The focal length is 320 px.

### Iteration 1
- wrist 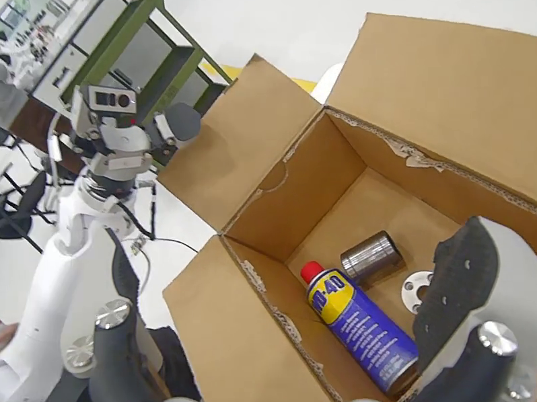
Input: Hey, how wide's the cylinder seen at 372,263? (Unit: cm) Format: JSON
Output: {"estimate_cm": 7.8}

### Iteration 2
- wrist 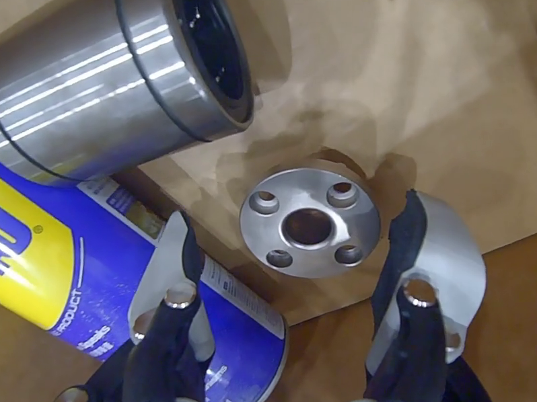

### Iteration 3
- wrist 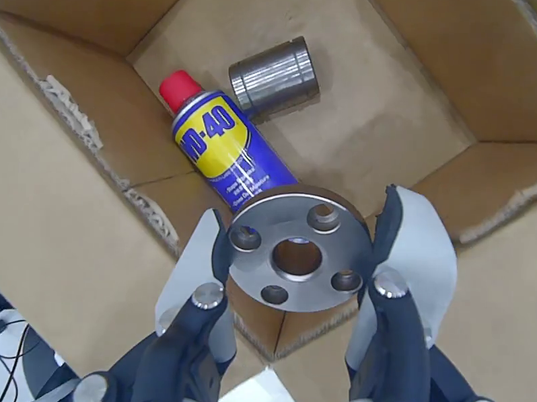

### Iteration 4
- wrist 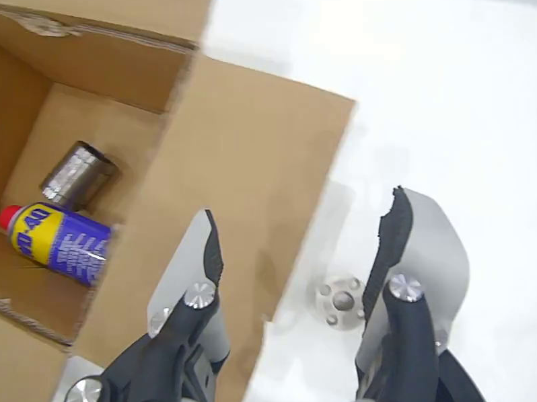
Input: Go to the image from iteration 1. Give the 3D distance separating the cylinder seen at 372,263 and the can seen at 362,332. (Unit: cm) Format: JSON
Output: {"estimate_cm": 9.3}
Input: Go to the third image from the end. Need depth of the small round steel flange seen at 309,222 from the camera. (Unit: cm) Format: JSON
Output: {"estimate_cm": 13.7}
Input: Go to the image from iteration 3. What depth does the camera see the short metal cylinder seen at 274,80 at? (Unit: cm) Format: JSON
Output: {"estimate_cm": 27.3}
